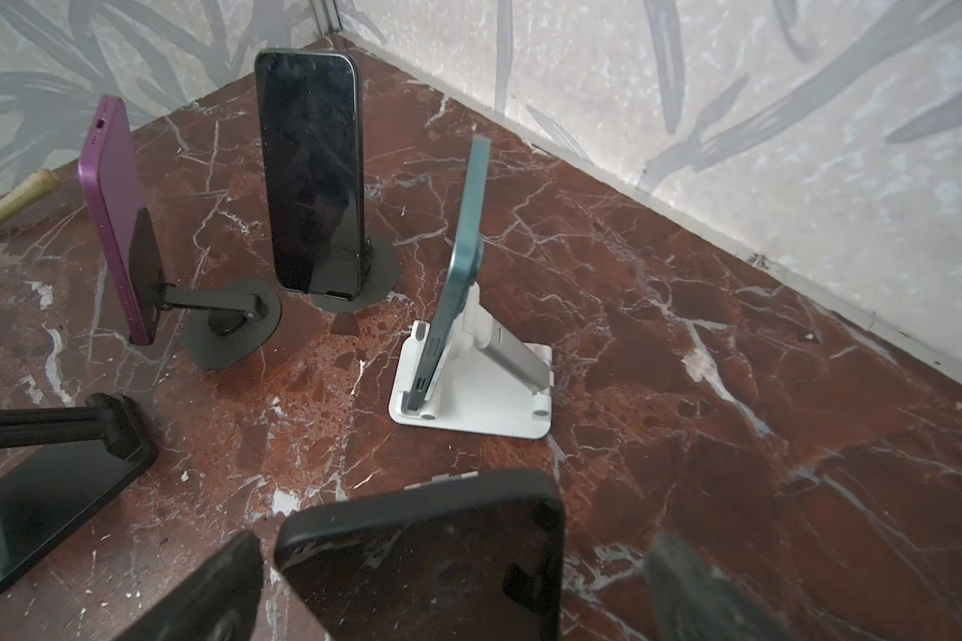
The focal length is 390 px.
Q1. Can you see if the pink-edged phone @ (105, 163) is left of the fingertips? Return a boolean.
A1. True

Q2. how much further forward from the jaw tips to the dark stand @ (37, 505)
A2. Approximately 11.9 centimeters.

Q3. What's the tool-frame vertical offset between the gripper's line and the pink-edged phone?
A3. That's 6.9 centimeters up, gripper frame.

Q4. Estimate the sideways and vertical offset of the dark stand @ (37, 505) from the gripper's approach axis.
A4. To line the gripper up with the dark stand @ (37, 505) in its own frame, it should move 28.2 centimeters to the left and 12.9 centimeters down.

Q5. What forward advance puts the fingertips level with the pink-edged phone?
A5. 15.0 centimeters from the fingertips.

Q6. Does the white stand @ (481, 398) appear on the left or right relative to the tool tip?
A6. Pretty sure it's right.

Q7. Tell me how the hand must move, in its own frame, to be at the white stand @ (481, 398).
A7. Measured from the fingertips in the gripper's own frame, the white stand @ (481, 398) lies 1.8 centimeters to the right, 7.0 centimeters down and 15.4 centimeters forward.

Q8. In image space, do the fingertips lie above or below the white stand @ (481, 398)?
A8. The fingertips appear below the white stand @ (481, 398) in the picture.

